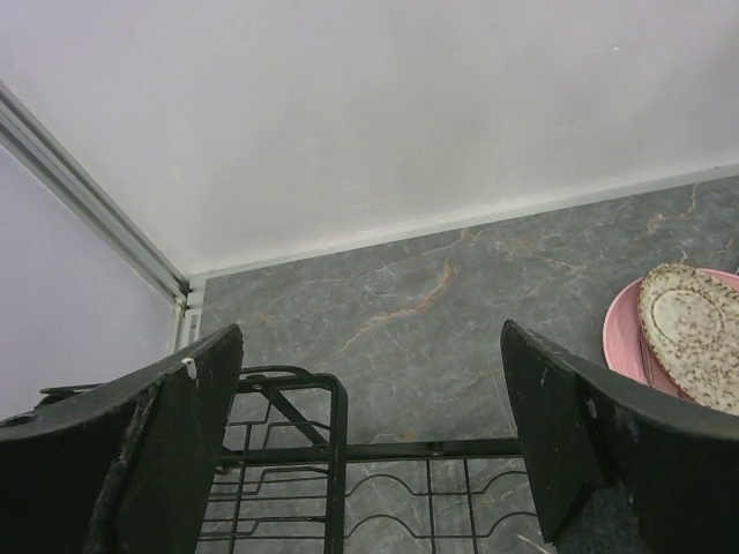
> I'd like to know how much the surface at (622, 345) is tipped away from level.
8°
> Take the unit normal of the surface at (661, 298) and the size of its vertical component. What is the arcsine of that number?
77°
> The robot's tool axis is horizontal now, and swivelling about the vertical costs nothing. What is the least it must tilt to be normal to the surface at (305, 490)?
88°
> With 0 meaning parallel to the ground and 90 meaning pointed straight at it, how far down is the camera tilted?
54°
